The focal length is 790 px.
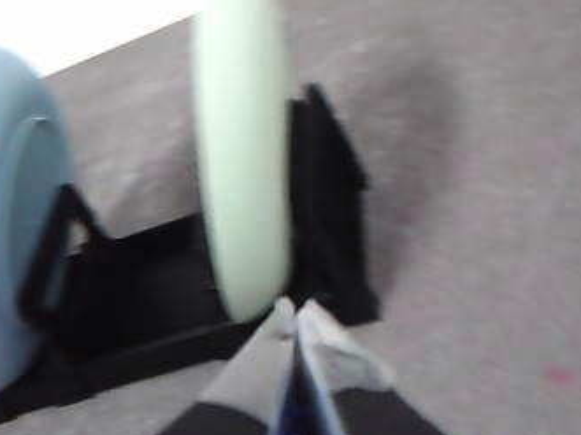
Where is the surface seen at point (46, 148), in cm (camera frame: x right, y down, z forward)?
(-14.4, -4.1, 46.7)

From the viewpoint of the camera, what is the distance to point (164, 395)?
1.446 ft

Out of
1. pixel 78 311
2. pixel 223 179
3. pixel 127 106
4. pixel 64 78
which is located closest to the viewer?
pixel 223 179

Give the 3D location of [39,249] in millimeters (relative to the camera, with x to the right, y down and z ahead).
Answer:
(-144, 18, 457)

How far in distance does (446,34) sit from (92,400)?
344 millimetres

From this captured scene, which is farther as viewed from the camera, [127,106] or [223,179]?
[127,106]

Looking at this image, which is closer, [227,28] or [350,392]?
[350,392]

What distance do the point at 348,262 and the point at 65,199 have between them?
198 millimetres

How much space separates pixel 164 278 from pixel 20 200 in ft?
0.37

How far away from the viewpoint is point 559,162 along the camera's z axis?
16.85 inches

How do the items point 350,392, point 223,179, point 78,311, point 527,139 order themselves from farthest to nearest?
point 78,311 → point 527,139 → point 223,179 → point 350,392

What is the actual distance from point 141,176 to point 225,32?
31.6cm

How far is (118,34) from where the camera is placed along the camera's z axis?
818 millimetres

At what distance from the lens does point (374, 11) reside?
0.64 m

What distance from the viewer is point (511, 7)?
1.810ft

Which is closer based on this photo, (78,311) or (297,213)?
(297,213)

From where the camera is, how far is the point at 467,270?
0.40m

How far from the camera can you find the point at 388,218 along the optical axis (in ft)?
1.50

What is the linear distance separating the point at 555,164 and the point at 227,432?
0.37 meters

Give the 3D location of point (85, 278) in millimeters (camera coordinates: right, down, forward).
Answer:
(-129, 38, 503)

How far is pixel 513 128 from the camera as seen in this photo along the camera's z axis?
1.520 feet

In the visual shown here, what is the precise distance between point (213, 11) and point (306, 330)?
0.744ft

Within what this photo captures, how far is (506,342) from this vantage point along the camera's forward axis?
1.197 ft
